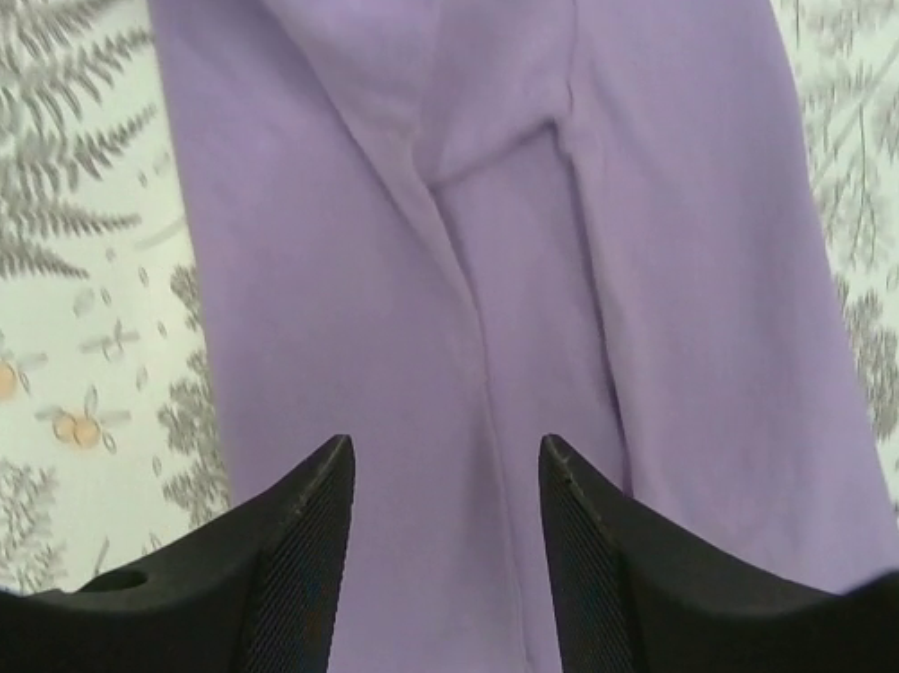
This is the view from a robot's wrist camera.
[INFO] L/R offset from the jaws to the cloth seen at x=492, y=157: right 17 millimeters
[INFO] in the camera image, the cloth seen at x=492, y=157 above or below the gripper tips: above
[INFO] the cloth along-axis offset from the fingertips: 152 millimeters
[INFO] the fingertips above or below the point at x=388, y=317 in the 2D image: below
